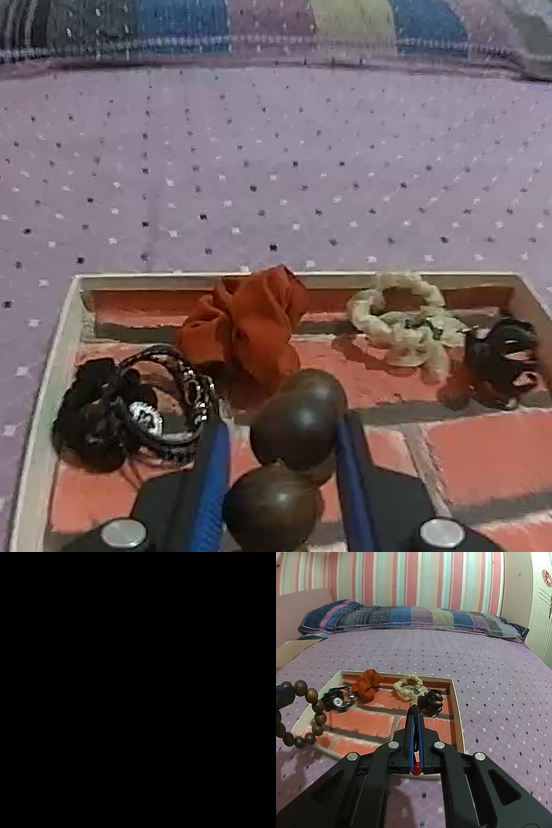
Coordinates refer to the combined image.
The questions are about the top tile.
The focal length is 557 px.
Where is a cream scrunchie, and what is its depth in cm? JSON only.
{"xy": [405, 319], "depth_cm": 38.1}
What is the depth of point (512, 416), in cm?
33.2
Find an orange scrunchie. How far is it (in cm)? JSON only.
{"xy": [251, 324], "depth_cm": 31.4}
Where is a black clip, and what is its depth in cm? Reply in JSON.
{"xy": [504, 360], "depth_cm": 32.7}
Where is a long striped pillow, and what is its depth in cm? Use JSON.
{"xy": [188, 17], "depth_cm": 90.6}
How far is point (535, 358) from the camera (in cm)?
37.1
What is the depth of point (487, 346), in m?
0.333
